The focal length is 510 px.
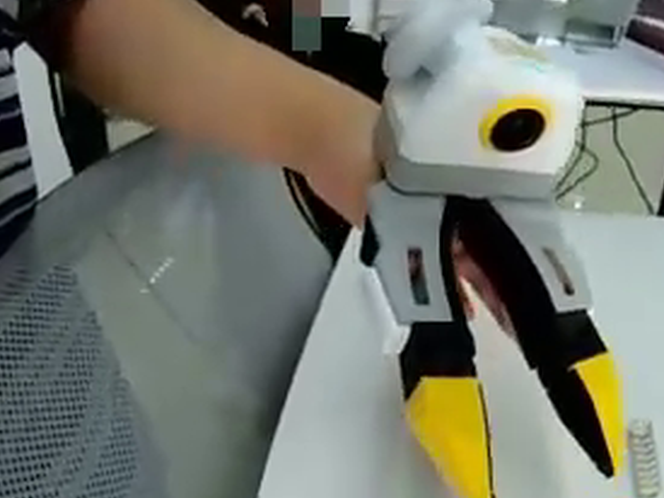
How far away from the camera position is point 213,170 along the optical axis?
15.63 inches

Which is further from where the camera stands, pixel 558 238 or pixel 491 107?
pixel 558 238

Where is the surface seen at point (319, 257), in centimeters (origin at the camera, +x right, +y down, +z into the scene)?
(-1.1, 0.7, 47.5)

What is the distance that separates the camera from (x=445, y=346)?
0.589ft

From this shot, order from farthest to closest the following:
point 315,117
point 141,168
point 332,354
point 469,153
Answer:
point 332,354 → point 141,168 → point 315,117 → point 469,153

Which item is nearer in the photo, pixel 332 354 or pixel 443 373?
pixel 443 373

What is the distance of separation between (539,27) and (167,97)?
18.183 feet

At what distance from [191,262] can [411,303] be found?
21.8cm

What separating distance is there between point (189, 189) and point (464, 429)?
0.281 m

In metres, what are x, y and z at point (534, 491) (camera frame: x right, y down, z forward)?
(0.103, 0.130, 0.235)

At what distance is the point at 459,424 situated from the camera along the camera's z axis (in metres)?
0.163

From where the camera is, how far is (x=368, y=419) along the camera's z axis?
0.999 ft

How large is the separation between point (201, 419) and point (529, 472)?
0.206 metres

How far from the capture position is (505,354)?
0.340 metres

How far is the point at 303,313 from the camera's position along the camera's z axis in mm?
434

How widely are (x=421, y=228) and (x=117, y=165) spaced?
0.213 metres

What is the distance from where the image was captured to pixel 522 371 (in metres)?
0.321

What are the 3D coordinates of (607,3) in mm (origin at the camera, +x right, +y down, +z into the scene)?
(2606, -2746, 4446)

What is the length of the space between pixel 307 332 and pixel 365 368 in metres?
0.093

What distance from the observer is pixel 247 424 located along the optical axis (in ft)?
1.105

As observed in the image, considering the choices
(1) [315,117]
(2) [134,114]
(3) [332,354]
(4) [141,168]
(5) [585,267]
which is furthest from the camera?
(5) [585,267]

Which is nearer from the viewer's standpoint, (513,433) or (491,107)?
(491,107)

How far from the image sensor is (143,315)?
1.017ft
